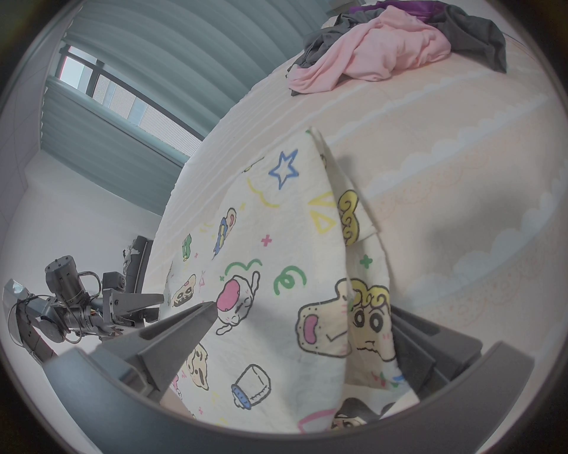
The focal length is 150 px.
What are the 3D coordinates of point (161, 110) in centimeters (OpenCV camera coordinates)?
(-118.3, -113.9, 100.1)

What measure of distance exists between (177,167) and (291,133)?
73.62 inches

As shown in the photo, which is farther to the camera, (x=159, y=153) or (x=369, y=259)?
(x=159, y=153)

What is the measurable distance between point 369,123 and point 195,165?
2.757 ft

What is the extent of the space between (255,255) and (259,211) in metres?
0.030

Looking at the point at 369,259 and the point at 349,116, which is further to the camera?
the point at 349,116

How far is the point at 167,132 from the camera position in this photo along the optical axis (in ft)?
3.973

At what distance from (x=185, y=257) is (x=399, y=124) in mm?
304

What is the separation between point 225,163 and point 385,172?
339 mm

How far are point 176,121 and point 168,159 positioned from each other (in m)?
0.431

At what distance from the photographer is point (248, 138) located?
305mm

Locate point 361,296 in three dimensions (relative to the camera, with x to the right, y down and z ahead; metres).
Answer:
(0.042, 0.037, 0.073)

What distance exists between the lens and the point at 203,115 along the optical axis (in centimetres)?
113.7

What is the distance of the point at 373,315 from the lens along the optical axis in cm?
6.1

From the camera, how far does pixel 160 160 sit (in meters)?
1.363

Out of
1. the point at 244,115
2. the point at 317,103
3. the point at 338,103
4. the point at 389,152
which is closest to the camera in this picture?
the point at 389,152

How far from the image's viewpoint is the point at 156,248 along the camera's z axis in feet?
2.026

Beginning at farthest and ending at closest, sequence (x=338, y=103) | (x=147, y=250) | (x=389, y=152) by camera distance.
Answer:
1. (x=147, y=250)
2. (x=338, y=103)
3. (x=389, y=152)

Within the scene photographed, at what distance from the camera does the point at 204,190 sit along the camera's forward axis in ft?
1.175

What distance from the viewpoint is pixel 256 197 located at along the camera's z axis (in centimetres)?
10.8

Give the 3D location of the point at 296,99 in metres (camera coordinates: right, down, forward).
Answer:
(0.026, -0.250, 0.244)

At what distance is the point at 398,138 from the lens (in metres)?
0.096
